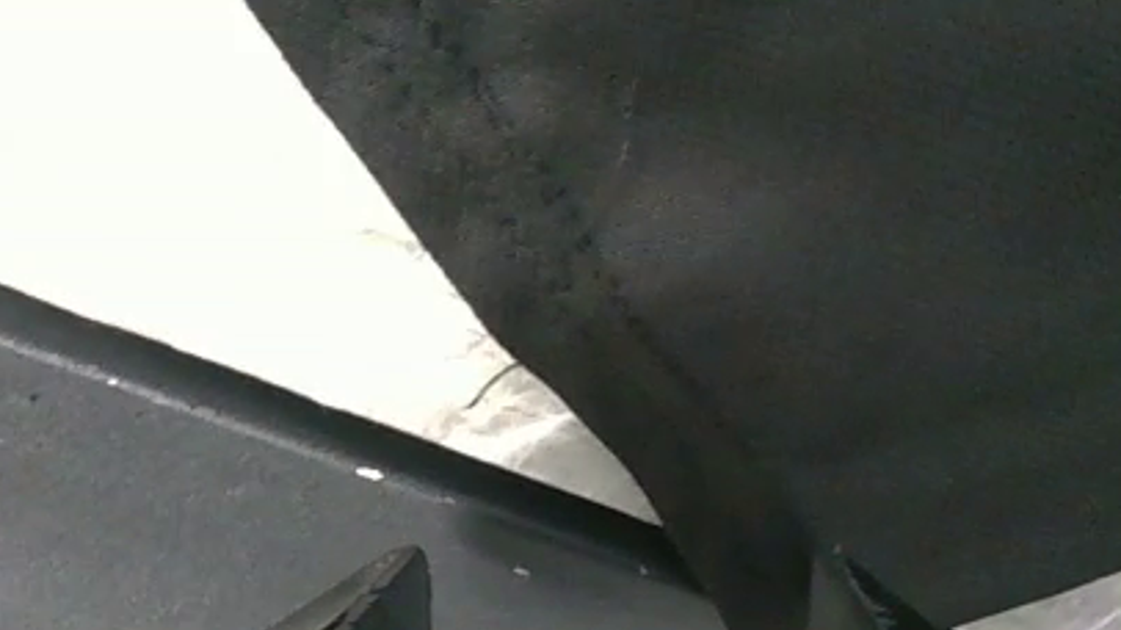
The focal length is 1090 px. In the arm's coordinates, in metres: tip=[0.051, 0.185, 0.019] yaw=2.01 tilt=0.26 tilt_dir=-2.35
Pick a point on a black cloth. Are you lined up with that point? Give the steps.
Black cloth: at (984, 180)
Spot straight below the gripper: (627, 521)
Error right in the image ≈ 0.042 m
Error up in the image ≈ 0.053 m
Image right, in the arm's axes = (cos(yaw), sin(yaw)) = (cos(2.01), sin(2.01)) = (-0.425, 0.905)
Image up, in the arm's axes = (-sin(yaw), cos(yaw)) = (-0.905, -0.425)
Move = error right · image right + error up · image up = 0.042 · (-0.425, 0.905) + 0.053 · (-0.905, -0.425) = (-0.066, 0.015) m
Goal = tip + move = (0.051, 0.185) + (-0.066, 0.015) = (-0.015, 0.200) m
Length of the move = √((-0.066)² + 0.015²) = 0.068 m
Lined up (within 0.02 m)? 0.068 ≥ 0.02, so no
